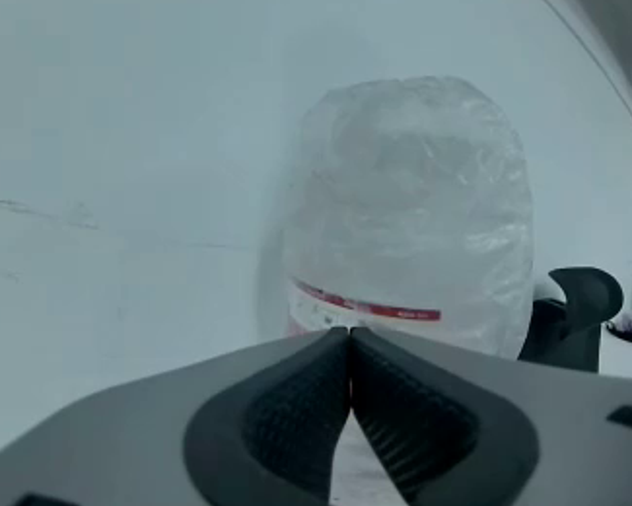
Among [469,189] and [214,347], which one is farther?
[214,347]

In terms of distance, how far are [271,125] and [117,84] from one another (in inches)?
7.94

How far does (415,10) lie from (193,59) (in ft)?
1.400

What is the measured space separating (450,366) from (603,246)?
56.66 inches

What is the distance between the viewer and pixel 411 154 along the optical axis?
0.614ft

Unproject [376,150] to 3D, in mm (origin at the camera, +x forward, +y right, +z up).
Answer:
(192, 42, 71)

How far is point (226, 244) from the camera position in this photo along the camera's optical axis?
0.362 meters

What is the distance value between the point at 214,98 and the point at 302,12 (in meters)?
0.196

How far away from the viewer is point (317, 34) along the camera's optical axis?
360 millimetres

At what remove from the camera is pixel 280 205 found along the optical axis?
37.9cm

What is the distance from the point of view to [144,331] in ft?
1.128

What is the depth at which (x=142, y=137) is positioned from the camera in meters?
0.306

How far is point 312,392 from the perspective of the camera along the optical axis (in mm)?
91

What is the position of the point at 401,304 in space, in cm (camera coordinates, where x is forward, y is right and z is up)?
(20.6, 6.0, -3.8)

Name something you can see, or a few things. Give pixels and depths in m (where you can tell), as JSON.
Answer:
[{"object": "white wall", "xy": [12, 123]}, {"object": "black office chair", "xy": [576, 300], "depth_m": 0.530}]

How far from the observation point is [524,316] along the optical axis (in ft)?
0.742

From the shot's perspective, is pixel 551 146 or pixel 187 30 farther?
pixel 551 146
